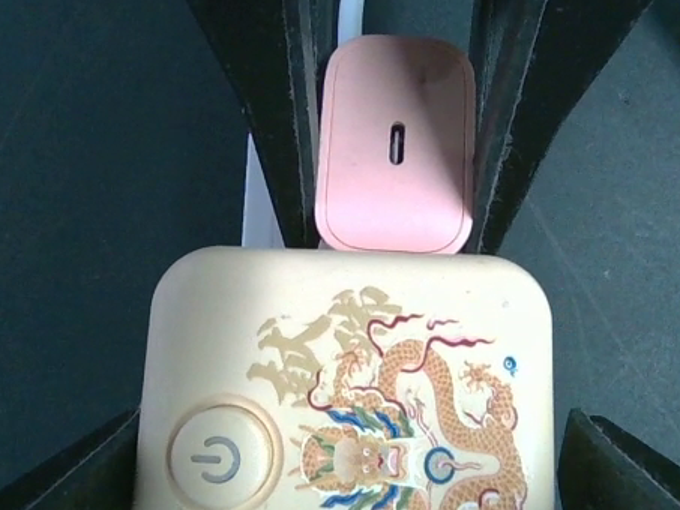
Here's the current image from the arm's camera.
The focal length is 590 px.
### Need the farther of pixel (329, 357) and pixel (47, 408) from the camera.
Pixel (47, 408)

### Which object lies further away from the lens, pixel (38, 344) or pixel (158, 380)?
Pixel (38, 344)

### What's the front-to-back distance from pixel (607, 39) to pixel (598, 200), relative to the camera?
10.1 centimetres

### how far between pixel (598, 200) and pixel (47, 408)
17.3 centimetres

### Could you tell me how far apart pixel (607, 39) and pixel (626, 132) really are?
11.8 centimetres

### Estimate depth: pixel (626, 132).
17.7 centimetres

